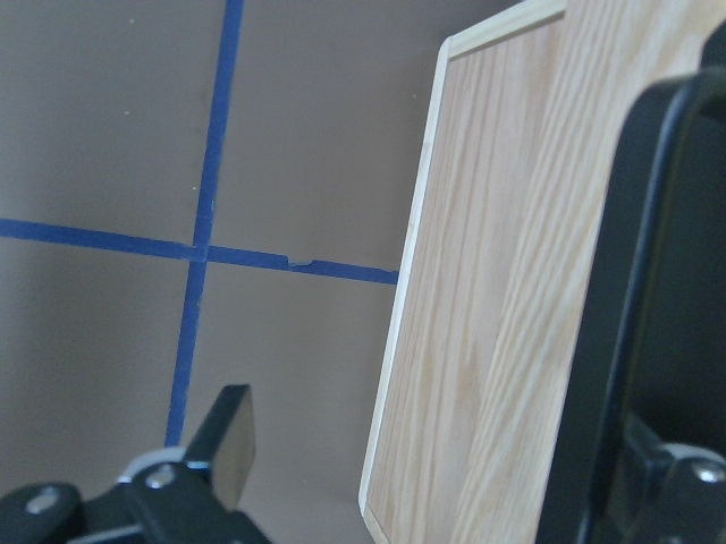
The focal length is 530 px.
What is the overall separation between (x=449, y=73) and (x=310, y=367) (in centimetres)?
21.3

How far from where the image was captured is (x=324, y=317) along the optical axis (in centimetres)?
35.7

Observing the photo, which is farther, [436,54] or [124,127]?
[436,54]

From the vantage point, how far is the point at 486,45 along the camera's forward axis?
0.983 ft

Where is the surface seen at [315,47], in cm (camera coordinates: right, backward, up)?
(-3.4, -32.2, 13.6)

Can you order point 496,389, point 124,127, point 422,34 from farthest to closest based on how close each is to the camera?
point 422,34 → point 124,127 → point 496,389

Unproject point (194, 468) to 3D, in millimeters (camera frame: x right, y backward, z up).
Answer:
(-36, -106, -40)

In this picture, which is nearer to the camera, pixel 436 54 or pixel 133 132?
pixel 133 132

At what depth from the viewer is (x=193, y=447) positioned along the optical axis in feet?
0.366

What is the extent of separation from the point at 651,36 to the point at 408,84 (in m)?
0.181

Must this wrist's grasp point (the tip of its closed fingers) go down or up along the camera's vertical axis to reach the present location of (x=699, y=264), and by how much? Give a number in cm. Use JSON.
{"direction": "up", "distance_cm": 4.0}

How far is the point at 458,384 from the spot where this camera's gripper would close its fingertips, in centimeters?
13.2

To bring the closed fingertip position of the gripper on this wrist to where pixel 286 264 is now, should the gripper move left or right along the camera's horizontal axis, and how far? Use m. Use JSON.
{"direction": "left", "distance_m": 0.067}

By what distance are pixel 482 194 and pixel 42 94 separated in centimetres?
24.0

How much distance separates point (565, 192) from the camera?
0.725 feet

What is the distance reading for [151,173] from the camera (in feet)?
1.002

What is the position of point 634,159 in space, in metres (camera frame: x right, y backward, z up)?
(0.059, -0.119, 0.025)

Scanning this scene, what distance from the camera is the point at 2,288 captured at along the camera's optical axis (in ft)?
0.956

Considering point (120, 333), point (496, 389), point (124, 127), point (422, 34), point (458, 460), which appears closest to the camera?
point (496, 389)

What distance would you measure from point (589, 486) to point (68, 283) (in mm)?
290

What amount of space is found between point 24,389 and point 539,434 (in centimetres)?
28.3

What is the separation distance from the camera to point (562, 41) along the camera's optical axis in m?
0.235

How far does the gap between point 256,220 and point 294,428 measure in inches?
5.75

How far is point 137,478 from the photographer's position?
0.097 m

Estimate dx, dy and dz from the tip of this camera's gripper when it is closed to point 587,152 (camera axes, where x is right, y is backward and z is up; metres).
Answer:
(0.074, -0.052, 0.086)

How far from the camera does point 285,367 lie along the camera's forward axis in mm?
355

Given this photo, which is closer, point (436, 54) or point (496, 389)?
point (496, 389)
